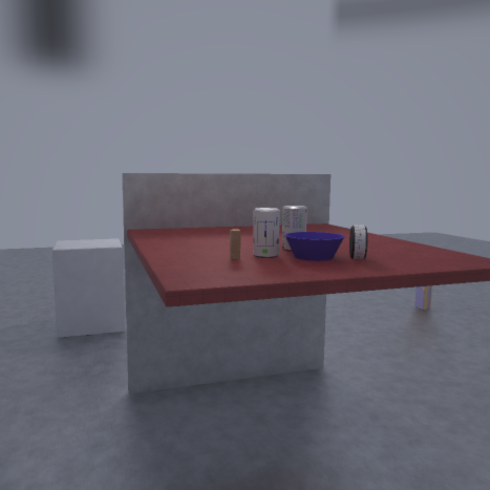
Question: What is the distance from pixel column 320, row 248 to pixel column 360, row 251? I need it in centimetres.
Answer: 9.8

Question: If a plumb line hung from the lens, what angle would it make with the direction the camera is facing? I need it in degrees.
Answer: 81

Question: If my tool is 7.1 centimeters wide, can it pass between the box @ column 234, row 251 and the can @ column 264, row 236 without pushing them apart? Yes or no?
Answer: No.

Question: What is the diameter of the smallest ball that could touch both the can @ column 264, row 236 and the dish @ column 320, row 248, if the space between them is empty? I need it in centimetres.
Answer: 1.4

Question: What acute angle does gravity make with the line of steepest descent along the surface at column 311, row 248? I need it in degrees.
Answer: 26

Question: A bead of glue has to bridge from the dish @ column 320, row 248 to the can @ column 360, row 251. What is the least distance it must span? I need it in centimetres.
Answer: 1.5

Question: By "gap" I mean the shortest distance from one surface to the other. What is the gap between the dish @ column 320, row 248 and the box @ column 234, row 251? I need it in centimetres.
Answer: 11.6

